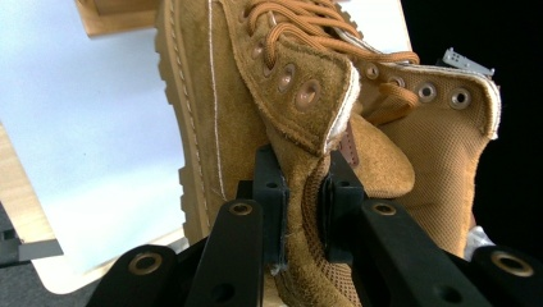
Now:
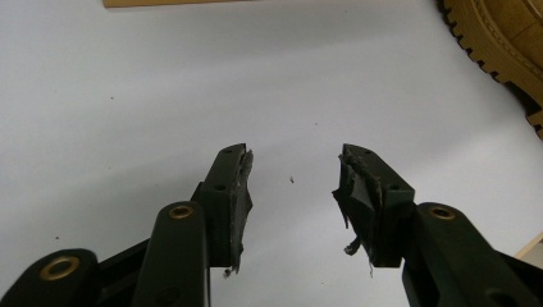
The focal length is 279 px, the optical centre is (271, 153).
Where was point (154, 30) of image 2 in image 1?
[117, 48]
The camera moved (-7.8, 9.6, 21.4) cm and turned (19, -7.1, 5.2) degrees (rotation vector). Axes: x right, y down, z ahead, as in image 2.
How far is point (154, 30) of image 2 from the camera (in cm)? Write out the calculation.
In image 1: (117, 48)
Lens distortion: small
Corrected for the turn = (117, 48) rotated by (-19, 7.1, -5.2) degrees = (163, 159)
Disparity in y = 159 - 30 = 129 px
Pixels from centre = 159 - 153 = 6 px
Depth = (focal length · move down - pixels from centre · move ahead) / disparity = (279 · 9.6 - 6 · 21.4) / 129 = (2678.4 - 128.4) / 129 = 2550 / 129 = 19.8 cm
